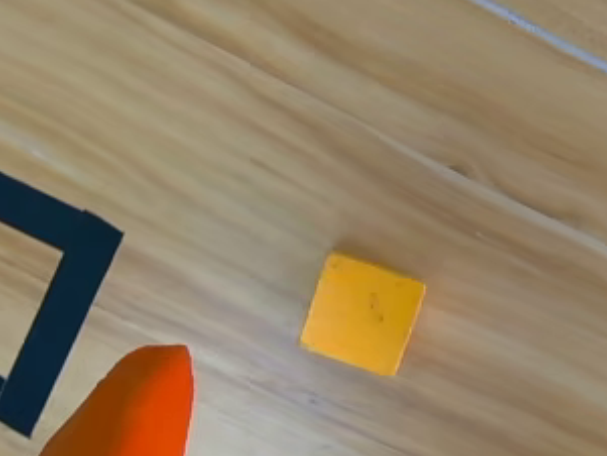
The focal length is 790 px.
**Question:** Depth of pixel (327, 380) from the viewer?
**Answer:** 0.346 m.

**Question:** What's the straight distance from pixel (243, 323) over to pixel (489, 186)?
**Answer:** 0.122 m.

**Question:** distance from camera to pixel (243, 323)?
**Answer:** 0.348 m.

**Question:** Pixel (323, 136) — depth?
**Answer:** 0.344 m.

